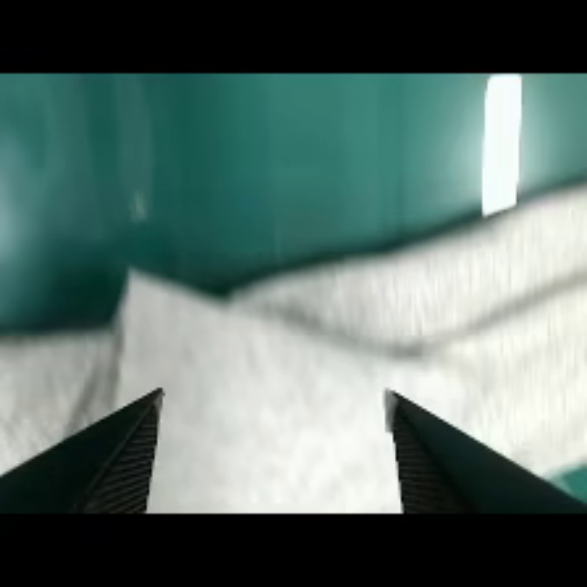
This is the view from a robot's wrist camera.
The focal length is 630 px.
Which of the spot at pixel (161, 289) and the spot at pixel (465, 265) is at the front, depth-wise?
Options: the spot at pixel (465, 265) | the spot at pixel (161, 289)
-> the spot at pixel (161, 289)
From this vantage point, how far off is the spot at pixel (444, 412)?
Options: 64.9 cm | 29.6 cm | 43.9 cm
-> 29.6 cm
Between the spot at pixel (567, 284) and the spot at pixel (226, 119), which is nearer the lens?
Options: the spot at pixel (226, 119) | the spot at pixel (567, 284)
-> the spot at pixel (226, 119)
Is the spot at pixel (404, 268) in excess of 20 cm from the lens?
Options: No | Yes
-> Yes
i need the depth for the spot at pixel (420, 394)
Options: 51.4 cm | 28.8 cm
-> 28.8 cm
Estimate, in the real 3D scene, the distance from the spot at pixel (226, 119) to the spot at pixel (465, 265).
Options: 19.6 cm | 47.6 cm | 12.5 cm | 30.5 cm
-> 12.5 cm
